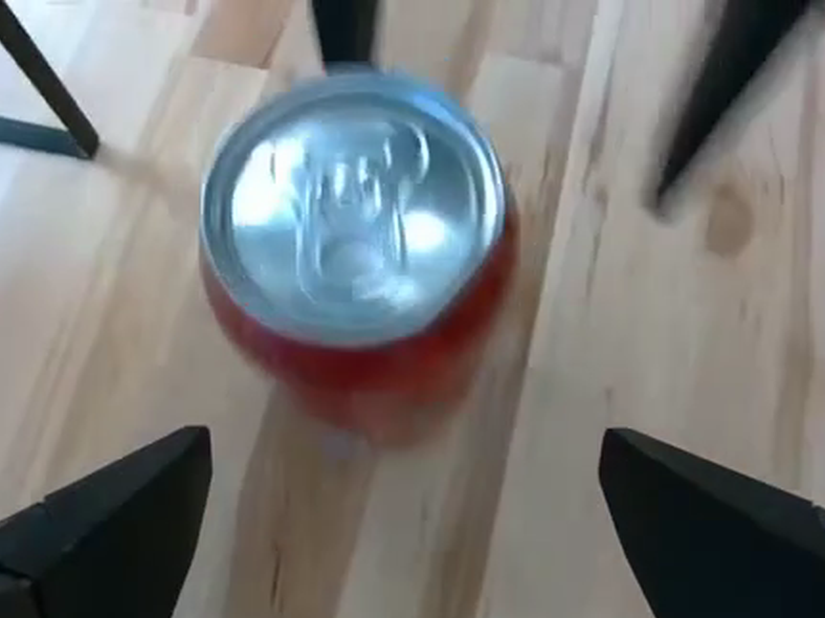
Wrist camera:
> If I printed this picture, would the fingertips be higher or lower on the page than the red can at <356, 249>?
Lower
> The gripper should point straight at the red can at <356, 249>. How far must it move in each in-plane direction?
Left: 1.0 cm, then up: 3.5 cm
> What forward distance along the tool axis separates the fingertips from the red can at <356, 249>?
Around 1.2 cm
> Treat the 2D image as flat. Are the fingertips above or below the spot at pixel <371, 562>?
Above
